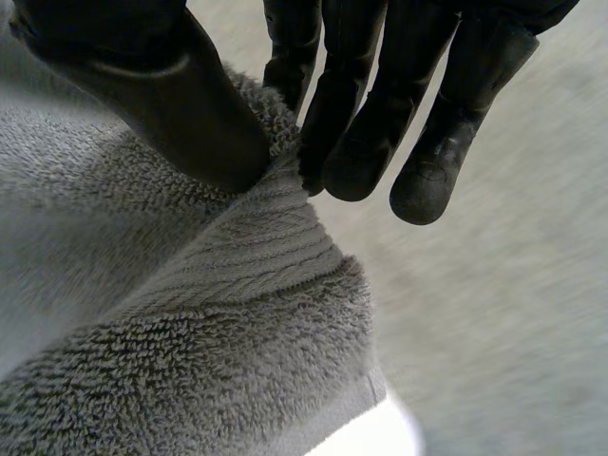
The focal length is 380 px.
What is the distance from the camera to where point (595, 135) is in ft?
1.809

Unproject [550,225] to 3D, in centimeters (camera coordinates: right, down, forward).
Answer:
(39.7, 0.1, 59.0)

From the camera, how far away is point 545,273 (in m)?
0.601

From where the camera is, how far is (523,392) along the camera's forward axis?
63.7 cm

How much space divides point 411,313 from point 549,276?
9.16 inches

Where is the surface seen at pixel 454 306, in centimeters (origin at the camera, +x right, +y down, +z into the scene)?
(27.4, 14.5, 66.4)

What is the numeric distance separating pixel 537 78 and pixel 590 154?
14.0 cm

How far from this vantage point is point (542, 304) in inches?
23.95

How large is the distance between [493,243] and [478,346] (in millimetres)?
186

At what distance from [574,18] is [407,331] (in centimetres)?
56.4

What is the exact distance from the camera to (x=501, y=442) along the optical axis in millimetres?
663

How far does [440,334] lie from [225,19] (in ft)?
2.483

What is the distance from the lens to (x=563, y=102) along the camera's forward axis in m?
0.561

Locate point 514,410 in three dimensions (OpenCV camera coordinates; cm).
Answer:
(37.3, 32.5, 64.6)

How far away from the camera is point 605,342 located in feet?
1.902

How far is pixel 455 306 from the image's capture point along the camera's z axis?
0.664 m

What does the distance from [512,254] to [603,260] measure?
0.123 m

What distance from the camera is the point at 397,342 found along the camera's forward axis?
71.4 centimetres
